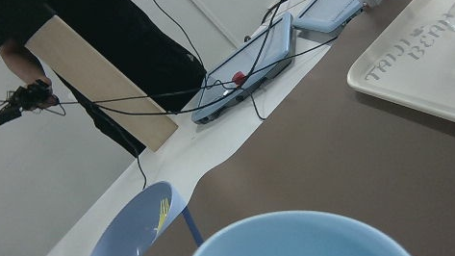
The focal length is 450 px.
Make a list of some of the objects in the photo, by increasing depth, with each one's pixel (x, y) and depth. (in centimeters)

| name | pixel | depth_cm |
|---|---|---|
| red object | [239, 78] | 96.3 |
| wooden board | [55, 42] | 102.7 |

